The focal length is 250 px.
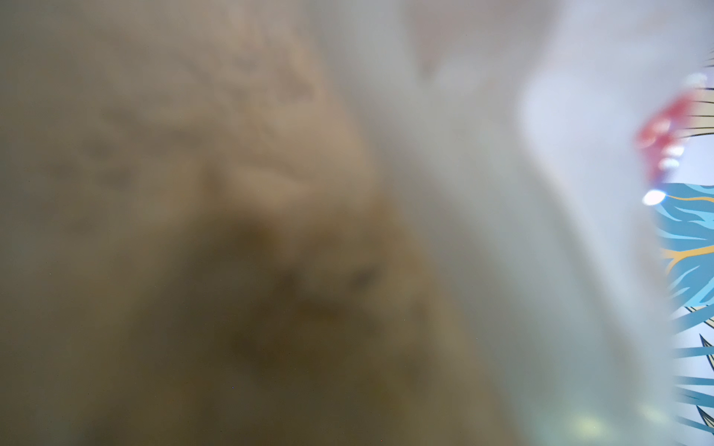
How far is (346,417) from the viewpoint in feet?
0.220

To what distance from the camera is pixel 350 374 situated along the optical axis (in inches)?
4.31
